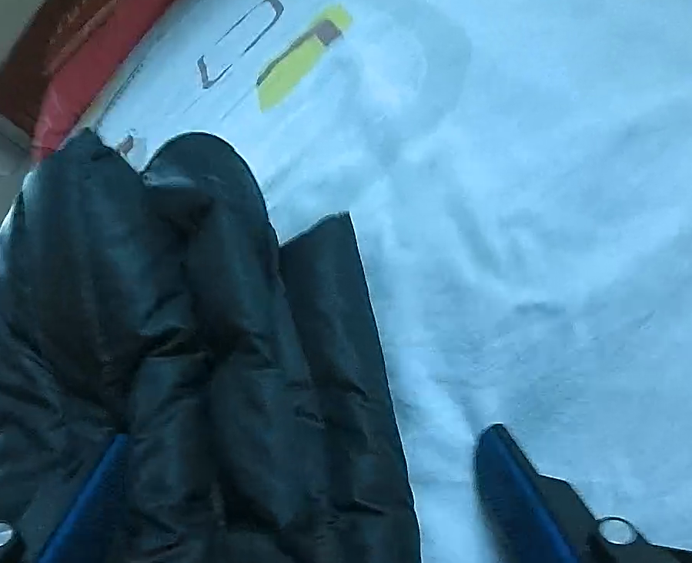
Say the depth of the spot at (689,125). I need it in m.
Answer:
0.097 m
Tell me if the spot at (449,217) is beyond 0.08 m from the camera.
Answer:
yep
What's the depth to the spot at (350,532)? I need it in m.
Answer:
0.100 m
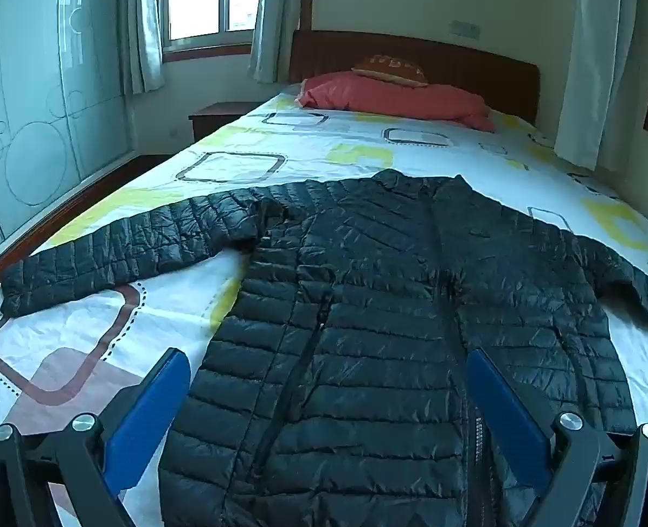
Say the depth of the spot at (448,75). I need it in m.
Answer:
1.553 m
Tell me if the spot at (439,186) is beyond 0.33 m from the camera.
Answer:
yep
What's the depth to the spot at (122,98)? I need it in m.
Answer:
1.948 m
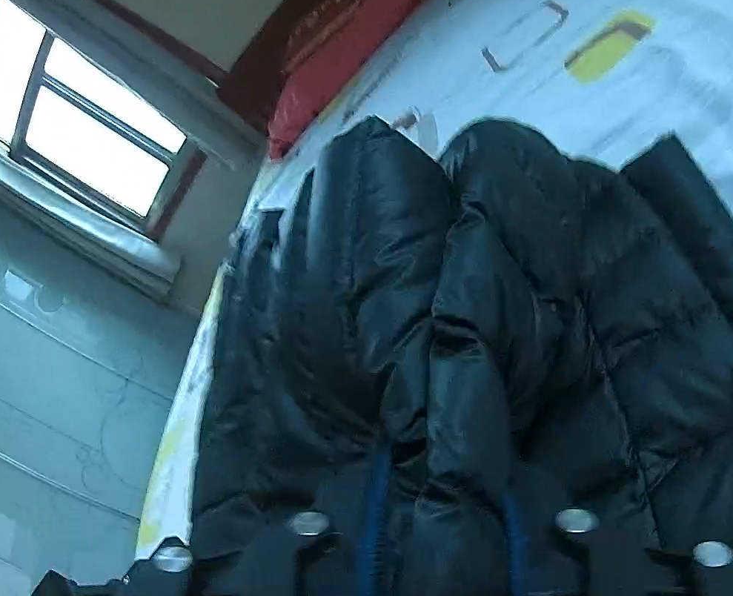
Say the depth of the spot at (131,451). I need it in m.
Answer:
2.006 m
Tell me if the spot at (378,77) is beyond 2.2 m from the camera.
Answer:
nope
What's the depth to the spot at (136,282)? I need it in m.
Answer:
2.406 m
